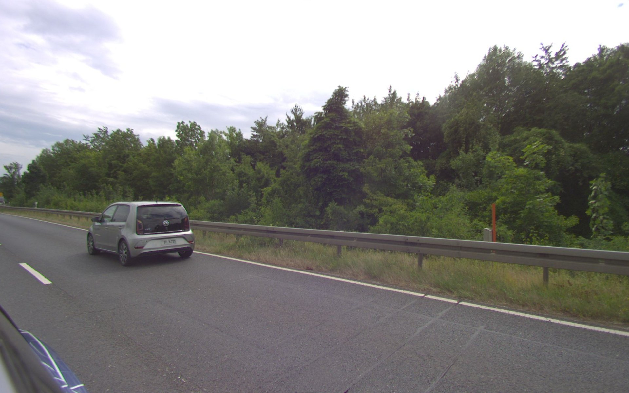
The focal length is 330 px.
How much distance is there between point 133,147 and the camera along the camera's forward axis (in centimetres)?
4419

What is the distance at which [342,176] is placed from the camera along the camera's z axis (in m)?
11.5

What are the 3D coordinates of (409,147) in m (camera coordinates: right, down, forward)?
(3.78, -1.76, 12.44)

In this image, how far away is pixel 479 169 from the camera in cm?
1360

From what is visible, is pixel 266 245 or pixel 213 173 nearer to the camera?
pixel 266 245

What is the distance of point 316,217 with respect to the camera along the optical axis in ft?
39.3

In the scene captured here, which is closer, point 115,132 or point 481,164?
point 481,164

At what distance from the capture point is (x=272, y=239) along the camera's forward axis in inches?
372

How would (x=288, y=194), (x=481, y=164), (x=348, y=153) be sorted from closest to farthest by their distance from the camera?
(x=348, y=153) → (x=481, y=164) → (x=288, y=194)

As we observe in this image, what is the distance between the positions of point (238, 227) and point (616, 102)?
22921 millimetres

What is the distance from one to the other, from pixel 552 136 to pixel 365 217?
554 inches

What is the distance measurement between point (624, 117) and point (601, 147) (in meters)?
2.18

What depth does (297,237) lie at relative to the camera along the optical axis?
316 inches

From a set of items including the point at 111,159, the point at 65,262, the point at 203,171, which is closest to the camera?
the point at 65,262

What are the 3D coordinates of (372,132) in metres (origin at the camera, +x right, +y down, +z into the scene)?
(2.48, -2.39, 12.77)

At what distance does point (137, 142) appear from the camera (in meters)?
43.7

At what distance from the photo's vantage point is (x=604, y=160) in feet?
60.9

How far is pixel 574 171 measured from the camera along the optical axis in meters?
20.3

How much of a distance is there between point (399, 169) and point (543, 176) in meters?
4.31

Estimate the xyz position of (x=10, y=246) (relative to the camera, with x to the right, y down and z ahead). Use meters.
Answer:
(-9.78, 1.62, 10.71)

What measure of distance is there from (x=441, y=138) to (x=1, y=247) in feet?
80.8

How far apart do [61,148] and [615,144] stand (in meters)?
73.5

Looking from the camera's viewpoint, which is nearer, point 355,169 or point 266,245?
point 266,245
